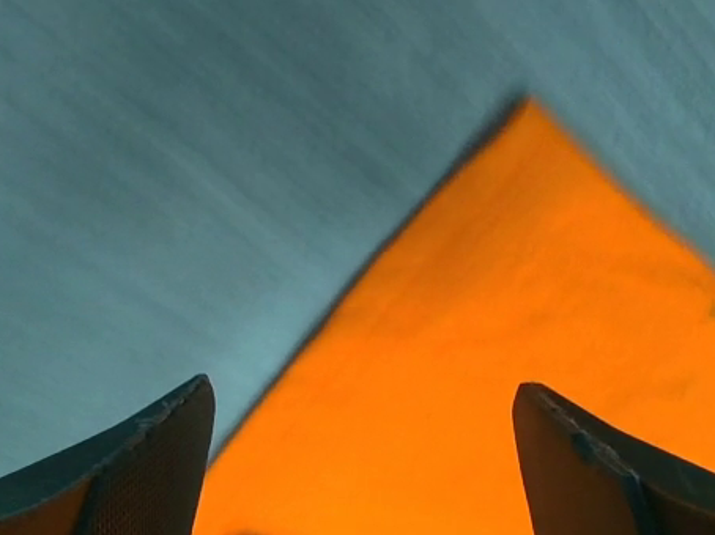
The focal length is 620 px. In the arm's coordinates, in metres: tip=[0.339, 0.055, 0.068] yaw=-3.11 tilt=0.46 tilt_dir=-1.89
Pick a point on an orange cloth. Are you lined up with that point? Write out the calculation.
Orange cloth: at (372, 464)
Spot straight below the gripper: (341, 300)
Error right in the picture ≈ 0.010 m
Error up in the picture ≈ -0.069 m
Picture right, in the arm's axes = (cos(yaw), sin(yaw)) = (cos(-3.11), sin(-3.11)) = (-1.000, -0.032)
Picture up, in the arm's axes = (-sin(yaw), cos(yaw)) = (0.032, -1.000)
Move = error right × picture right + error up × picture up = 0.010 × (-1.000, -0.032) + (-0.069) × (0.032, -1.000) = (-0.012, 0.069) m
Goal = tip + move = (0.339, 0.055) + (-0.012, 0.069) = (0.327, 0.124) m
Distance to move = √((-0.012)² + 0.069²) = 0.070 m
Lined up (within 0.02 m)? 0.070 ≥ 0.02, so no
